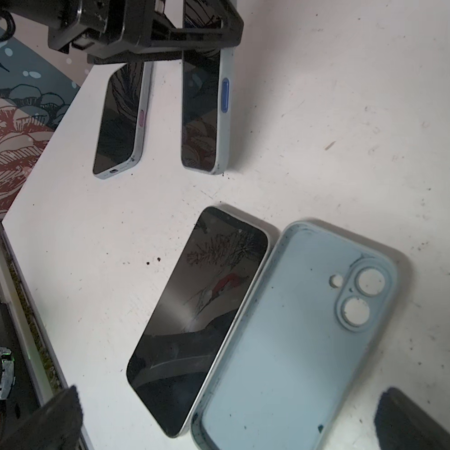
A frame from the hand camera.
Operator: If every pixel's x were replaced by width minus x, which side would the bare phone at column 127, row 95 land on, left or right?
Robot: Right.
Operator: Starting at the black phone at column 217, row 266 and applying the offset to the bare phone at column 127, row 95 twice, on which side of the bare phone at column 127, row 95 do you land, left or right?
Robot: Left.
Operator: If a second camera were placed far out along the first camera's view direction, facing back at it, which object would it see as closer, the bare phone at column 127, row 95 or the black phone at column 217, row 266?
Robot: The bare phone.
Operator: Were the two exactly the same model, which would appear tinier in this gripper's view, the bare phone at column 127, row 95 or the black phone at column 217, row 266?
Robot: The bare phone.
